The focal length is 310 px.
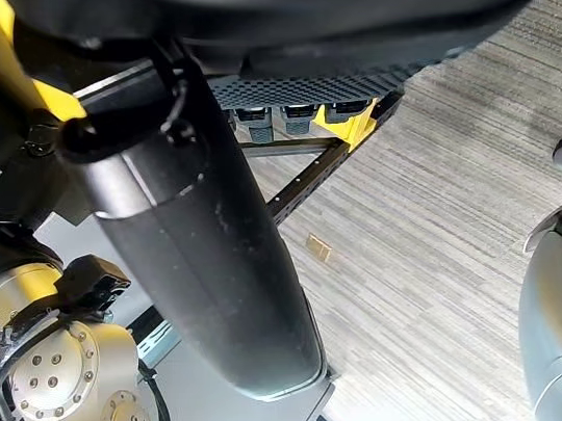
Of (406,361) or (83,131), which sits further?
(406,361)

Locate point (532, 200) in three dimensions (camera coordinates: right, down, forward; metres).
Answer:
(0.521, -0.021, 0.681)

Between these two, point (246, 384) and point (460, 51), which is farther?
point (246, 384)

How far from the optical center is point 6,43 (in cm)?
21.7

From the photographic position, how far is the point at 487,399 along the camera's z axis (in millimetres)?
1130

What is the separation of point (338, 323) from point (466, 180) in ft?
3.35

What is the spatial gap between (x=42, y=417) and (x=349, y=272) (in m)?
1.14

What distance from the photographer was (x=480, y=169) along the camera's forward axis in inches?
28.00

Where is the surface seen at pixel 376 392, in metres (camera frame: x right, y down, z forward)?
(0.512, 0.989, 1.708)

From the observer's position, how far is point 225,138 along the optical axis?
0.217 feet

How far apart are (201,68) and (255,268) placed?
45 millimetres

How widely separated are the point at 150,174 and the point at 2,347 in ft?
0.72

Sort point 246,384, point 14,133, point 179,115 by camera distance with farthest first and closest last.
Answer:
point 14,133
point 246,384
point 179,115

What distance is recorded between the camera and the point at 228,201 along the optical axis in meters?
0.07

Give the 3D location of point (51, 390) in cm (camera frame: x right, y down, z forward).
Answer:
(-14.1, 11.1, 18.3)

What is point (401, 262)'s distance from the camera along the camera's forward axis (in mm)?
1012

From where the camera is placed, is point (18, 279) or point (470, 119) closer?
point (18, 279)

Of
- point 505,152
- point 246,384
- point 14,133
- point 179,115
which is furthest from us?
point 505,152

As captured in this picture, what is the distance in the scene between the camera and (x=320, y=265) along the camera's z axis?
1339mm

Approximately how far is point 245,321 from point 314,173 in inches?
19.65

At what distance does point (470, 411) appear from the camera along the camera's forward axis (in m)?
1.24

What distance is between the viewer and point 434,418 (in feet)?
4.78

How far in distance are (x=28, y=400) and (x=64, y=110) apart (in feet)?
0.70
